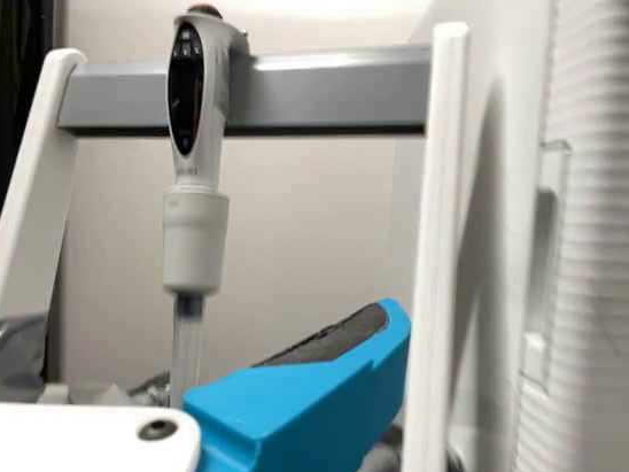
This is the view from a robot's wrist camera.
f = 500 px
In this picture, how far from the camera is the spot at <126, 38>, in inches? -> Roughly 43.5 in from the viewpoint.
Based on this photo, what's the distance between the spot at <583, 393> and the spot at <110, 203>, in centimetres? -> Approximately 104.8 cm.
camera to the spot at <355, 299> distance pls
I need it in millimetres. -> The spot at <355, 299> sits about 981 mm away.
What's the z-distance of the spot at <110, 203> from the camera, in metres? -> It's about 1.089 m away.
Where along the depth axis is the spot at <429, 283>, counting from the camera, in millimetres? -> Close to 250 mm.
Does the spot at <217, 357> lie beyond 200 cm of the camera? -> No.
